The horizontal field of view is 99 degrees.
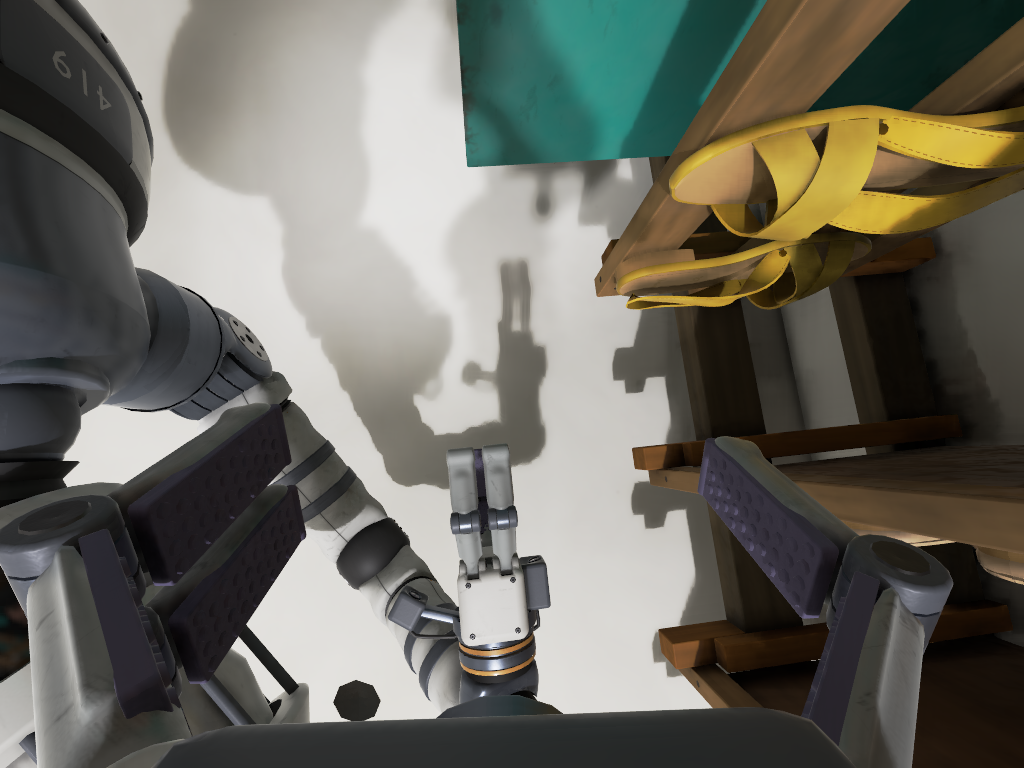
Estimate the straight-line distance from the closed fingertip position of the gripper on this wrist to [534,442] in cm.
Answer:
65.6

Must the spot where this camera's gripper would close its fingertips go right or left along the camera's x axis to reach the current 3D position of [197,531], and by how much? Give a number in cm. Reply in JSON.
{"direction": "left", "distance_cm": 6.0}

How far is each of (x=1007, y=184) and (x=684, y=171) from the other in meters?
0.175

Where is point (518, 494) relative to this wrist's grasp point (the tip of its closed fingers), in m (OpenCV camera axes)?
(0.015, 0.168, 0.634)

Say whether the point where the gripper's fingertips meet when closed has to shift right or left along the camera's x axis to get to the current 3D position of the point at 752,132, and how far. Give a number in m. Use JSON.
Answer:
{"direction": "right", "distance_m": 0.132}

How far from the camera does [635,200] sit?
2.848 ft

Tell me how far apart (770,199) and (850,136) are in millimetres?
73

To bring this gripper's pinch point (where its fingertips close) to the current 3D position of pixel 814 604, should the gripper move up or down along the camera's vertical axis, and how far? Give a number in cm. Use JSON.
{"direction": "down", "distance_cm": 2.0}

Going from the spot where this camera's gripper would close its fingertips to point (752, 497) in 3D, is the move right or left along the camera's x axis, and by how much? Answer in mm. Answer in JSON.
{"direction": "right", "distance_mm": 62}

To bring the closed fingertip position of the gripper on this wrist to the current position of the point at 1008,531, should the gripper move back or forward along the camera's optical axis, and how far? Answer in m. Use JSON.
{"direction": "forward", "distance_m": 0.046}

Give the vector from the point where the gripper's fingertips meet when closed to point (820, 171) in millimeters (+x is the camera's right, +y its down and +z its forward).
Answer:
(165, -136, 98)

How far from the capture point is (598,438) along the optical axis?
78.8 centimetres

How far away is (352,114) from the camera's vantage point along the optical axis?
0.862 metres

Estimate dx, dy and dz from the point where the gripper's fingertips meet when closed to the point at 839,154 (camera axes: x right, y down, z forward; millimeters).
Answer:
(173, -144, 95)

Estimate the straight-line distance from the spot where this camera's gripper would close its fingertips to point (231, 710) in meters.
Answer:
0.213

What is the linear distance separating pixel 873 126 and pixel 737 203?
0.264 ft

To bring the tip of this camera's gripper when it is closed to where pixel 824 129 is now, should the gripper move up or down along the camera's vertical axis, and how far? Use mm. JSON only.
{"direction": "up", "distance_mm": 160}

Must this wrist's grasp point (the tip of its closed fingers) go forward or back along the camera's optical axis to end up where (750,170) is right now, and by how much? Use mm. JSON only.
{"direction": "forward", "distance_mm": 130}

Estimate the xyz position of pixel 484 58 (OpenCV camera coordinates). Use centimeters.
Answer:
(-2.3, -26.6, 35.7)

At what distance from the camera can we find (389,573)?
49.7cm
